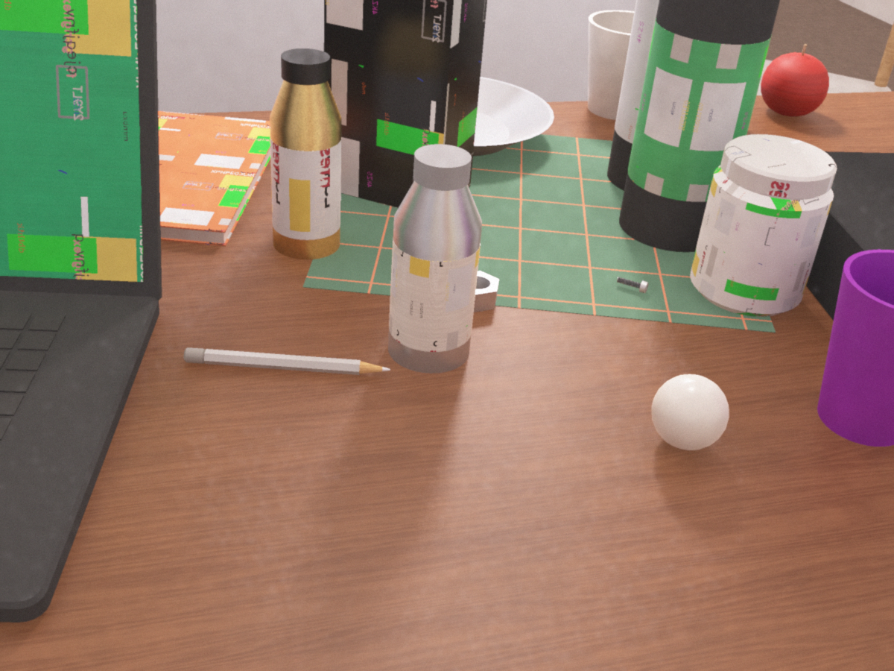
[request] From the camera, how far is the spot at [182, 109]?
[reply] 123.4 cm from the camera.
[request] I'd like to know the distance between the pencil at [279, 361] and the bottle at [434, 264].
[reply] Roughly 10.6 cm.
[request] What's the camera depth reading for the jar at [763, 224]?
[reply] Close to 61.7 cm.
